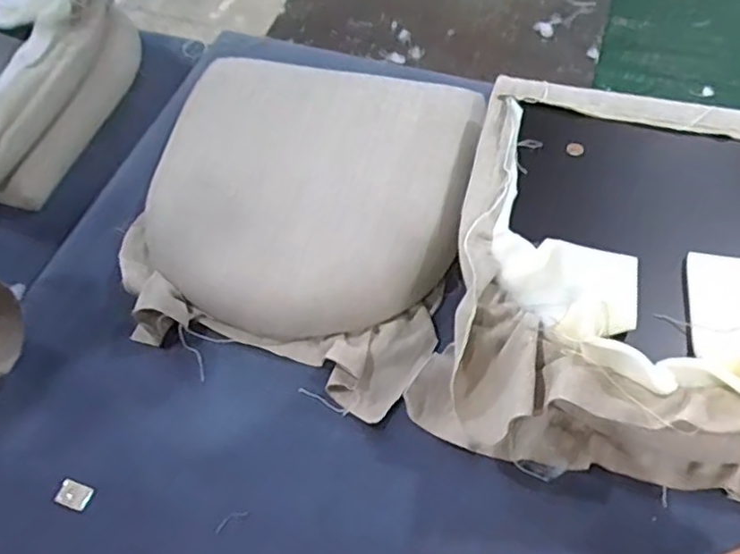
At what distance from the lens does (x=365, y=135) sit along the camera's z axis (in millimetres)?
898

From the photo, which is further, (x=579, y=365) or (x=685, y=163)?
(x=685, y=163)

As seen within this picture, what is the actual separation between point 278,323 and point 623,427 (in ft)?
1.386

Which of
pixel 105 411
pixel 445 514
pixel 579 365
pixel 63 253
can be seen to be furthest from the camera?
pixel 63 253

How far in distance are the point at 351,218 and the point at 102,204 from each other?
1.336 ft

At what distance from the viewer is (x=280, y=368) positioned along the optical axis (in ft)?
2.631

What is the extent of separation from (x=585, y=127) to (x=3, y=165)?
0.778 metres

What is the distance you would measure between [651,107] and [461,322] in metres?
0.442

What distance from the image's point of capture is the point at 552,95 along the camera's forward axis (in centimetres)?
86.0

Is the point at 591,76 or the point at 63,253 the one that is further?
the point at 591,76

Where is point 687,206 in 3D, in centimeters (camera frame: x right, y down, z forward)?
(37.9, -8.4, 76.5)

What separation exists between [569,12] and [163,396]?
7.177 feet

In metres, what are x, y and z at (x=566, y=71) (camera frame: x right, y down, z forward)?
(0.679, -0.709, 2.211)

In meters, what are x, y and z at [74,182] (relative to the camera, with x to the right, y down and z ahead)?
(-0.443, -0.142, 0.961)

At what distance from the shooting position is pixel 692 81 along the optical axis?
219.9 cm

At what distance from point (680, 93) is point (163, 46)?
177.5 centimetres

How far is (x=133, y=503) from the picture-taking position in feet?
2.352

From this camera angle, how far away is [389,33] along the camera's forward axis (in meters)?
2.244

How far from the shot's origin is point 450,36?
2317 millimetres

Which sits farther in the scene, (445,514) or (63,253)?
(63,253)

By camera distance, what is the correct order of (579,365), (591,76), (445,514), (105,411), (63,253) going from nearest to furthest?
(579,365) → (445,514) → (105,411) → (63,253) → (591,76)

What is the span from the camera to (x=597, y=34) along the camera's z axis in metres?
2.261

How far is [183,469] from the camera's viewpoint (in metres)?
0.735
